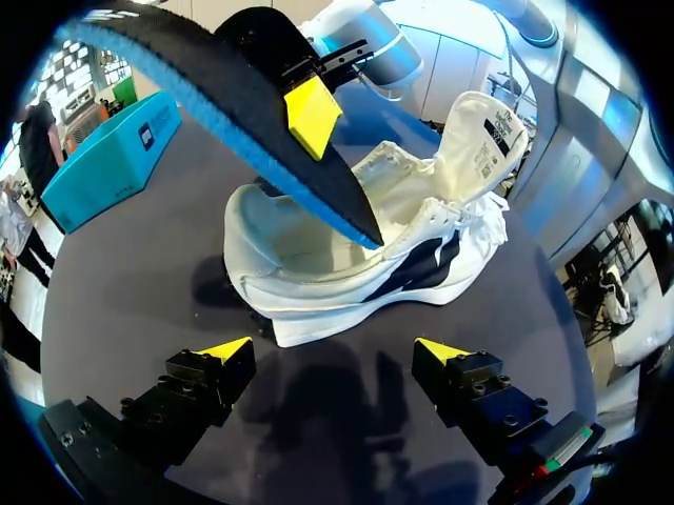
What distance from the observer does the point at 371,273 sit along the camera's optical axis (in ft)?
0.409

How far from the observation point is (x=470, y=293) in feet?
0.688

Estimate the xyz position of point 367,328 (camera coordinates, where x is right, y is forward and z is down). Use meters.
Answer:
(0.028, 0.187, 0.062)

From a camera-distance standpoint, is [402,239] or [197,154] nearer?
[402,239]

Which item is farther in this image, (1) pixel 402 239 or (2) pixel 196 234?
(2) pixel 196 234

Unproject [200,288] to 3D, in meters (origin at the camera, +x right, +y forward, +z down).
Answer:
(-0.138, 0.197, 0.032)

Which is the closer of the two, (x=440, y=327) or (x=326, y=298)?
(x=326, y=298)

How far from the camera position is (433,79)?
1625 millimetres

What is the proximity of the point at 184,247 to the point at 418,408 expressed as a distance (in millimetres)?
297

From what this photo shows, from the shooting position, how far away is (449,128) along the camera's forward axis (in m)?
0.129

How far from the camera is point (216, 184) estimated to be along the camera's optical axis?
0.940ft

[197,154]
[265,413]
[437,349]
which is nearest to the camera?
[437,349]

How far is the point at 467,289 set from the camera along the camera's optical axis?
212mm

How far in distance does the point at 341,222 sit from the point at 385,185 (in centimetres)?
11.0

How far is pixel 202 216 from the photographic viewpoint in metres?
0.251

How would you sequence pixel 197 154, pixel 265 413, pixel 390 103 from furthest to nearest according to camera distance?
pixel 390 103, pixel 197 154, pixel 265 413

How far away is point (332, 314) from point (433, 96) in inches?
106.96

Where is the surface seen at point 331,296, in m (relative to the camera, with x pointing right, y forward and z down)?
(-0.002, 0.129, 0.022)

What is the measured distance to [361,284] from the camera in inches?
5.04

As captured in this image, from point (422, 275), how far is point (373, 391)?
0.103 meters

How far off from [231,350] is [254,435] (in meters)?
0.118

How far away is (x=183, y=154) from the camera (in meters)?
0.347

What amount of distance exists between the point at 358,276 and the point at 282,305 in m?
0.049
